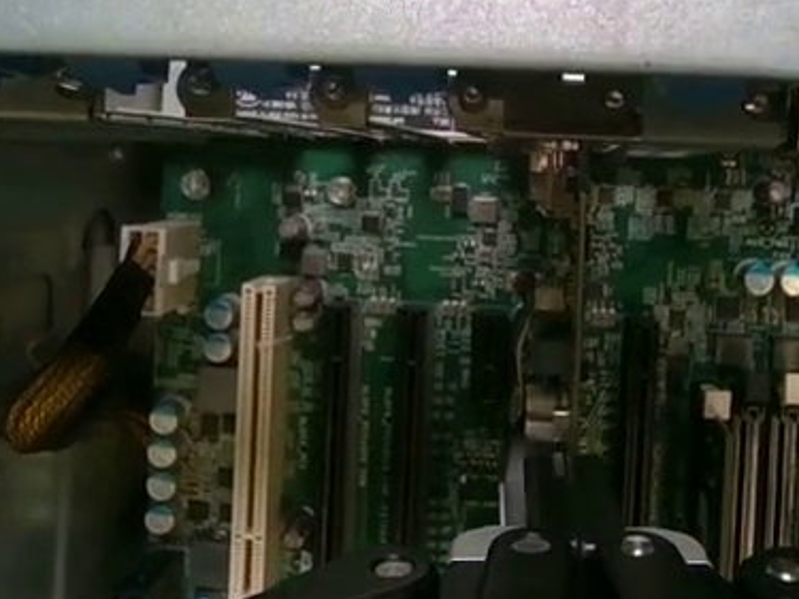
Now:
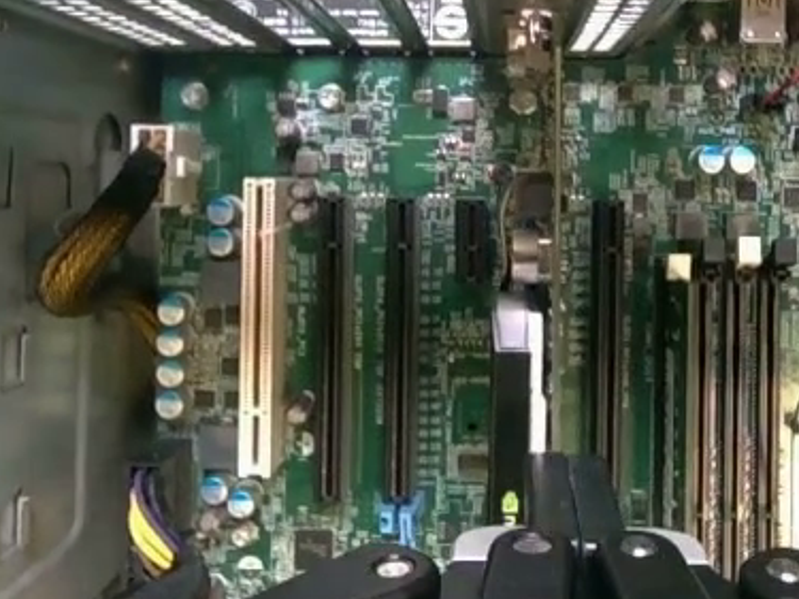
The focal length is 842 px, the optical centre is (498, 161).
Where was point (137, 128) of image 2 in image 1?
[128, 230]
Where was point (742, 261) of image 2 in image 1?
[789, 399]
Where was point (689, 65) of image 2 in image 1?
[738, 168]
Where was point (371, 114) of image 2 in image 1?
[384, 211]
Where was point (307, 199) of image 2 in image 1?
[311, 306]
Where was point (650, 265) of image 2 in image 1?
[686, 389]
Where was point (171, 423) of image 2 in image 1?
[162, 536]
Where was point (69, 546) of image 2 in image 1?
out of view
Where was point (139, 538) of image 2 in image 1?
out of view
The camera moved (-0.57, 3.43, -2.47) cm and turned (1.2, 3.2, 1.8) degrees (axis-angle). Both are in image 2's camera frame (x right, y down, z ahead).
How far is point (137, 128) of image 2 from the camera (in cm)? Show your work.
In image 1: (128, 230)
Lens distortion: small
Corrected for the turn = (128, 230) rotated by (-1.2, -3.2, -1.8) degrees = (72, 263)
Shift in y = 263 - 128 = 135 px
Pixels from centre = 263 - 161 = 102 px
Depth = (focal length · move down - pixels from centre · move ahead) / shift = (842 · 3.43 - 102 · (-2.47)) / 135 = (2888.06 - (-251.94)) / 135 = 3140 / 135 = 23.3 cm
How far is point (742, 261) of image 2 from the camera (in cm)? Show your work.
In image 1: (789, 399)
Lens distortion: small
Corrected for the turn = (789, 399) rotated by (-1.2, -3.2, -1.8) degrees = (746, 405)
Shift in y = 405 - 261 = 144 px
Pixels from centre = 405 - 161 = 244 px
Depth = (focal length · move down - pixels from centre · move ahead) / shift = (842 · 3.43 - 244 · (-2.47)) / 144 = (2888.06 - (-602.68)) / 144 = 3490.74 / 144 = 24.2 cm
